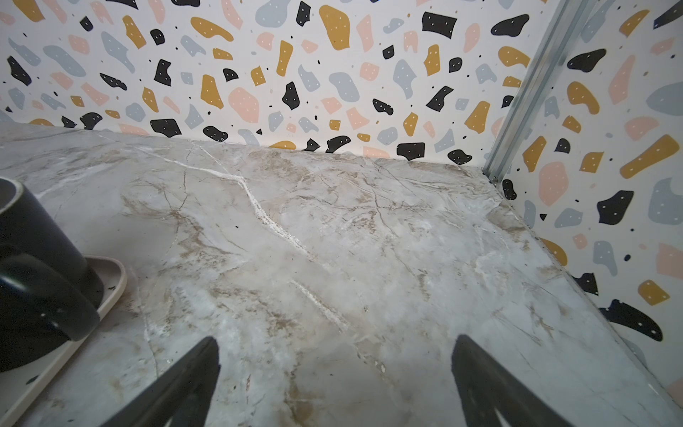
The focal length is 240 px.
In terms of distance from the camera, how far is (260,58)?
0.413 meters

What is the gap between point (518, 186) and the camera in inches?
17.16

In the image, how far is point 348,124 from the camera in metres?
0.466

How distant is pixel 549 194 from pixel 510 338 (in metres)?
0.281

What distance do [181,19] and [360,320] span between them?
0.498 meters

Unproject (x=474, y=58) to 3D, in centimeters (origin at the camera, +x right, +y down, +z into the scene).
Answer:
(22.8, -23.5, 39.4)

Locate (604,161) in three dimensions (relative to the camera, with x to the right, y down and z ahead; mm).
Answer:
(341, -59, 304)

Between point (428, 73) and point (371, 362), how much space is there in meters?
0.420

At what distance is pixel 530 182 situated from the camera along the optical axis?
41.3cm

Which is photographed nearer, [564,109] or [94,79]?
[564,109]

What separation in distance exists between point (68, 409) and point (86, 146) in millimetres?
425

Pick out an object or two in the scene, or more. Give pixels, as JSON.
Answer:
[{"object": "black mug", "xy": [32, 236]}]

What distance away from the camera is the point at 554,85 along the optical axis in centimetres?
38.2

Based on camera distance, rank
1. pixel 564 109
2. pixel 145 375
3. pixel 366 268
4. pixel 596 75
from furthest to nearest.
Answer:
1. pixel 564 109
2. pixel 596 75
3. pixel 366 268
4. pixel 145 375

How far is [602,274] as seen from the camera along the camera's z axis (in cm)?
29.2

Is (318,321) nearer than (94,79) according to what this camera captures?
Yes

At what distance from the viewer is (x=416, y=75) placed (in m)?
0.413

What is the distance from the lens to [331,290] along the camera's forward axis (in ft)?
0.757
